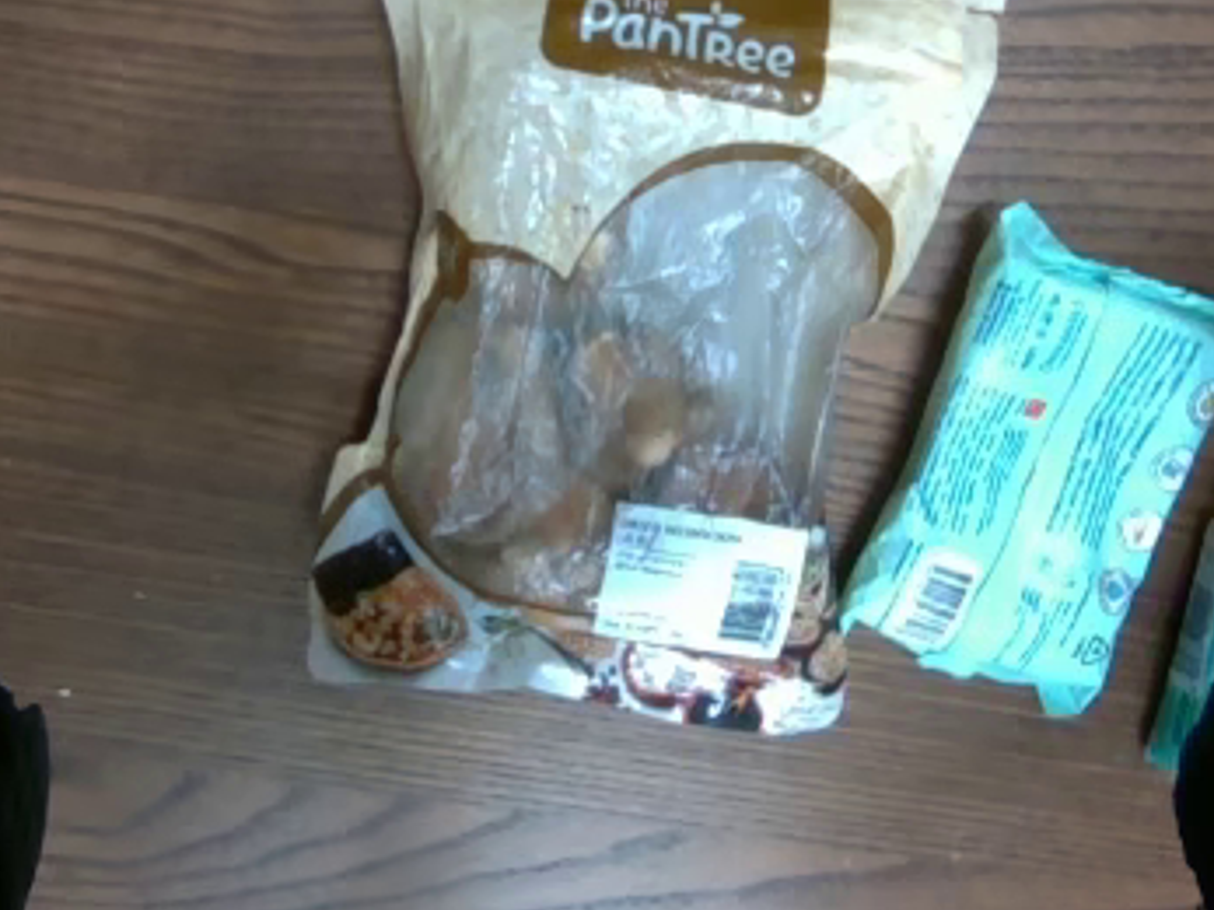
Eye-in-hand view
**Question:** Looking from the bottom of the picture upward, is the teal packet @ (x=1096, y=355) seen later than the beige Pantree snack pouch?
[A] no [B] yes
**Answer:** A

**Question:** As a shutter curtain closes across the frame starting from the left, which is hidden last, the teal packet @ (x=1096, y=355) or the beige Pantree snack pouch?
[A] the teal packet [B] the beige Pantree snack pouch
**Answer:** A

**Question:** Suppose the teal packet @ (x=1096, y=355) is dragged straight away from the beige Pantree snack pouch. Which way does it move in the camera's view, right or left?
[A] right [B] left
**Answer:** A

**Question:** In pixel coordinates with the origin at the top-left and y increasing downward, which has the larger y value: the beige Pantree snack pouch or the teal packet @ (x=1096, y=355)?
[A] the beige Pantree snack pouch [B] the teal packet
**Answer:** B

